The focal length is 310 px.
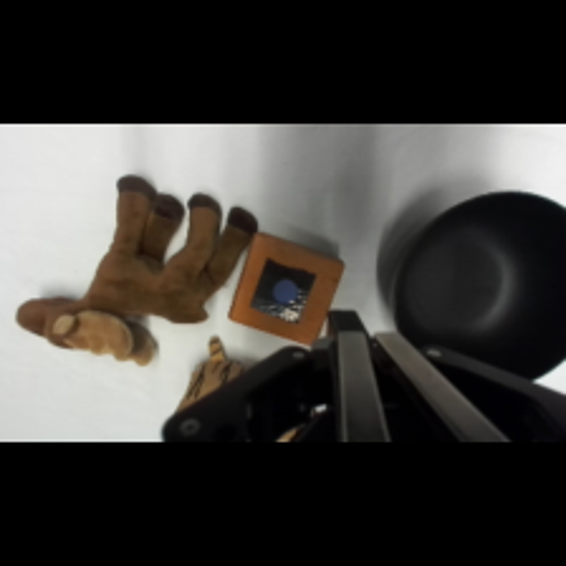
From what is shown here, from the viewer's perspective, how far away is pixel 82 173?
0.312 metres

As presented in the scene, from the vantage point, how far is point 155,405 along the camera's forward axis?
35.8cm

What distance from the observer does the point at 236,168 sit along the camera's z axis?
31.1 centimetres

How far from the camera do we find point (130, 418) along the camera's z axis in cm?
36.1

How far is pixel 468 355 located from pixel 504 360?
1.32 inches

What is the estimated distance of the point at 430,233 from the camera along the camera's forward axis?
31.4 centimetres

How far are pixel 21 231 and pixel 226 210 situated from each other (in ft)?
0.714

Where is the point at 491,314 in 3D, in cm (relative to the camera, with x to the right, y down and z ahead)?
(22.7, 3.0, 33.5)

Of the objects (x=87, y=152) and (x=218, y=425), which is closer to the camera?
(x=218, y=425)

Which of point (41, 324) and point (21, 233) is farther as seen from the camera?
point (21, 233)

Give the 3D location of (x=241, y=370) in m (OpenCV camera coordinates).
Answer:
(-0.046, 0.090, 0.330)

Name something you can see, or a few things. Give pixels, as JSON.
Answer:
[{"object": "black linkage", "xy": [347, 392]}]

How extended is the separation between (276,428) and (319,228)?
248 mm

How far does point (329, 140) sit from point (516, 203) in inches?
7.07

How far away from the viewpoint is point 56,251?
32.6 cm

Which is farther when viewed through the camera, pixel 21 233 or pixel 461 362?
pixel 21 233

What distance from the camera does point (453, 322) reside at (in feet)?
1.104

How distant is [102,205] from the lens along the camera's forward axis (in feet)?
1.042
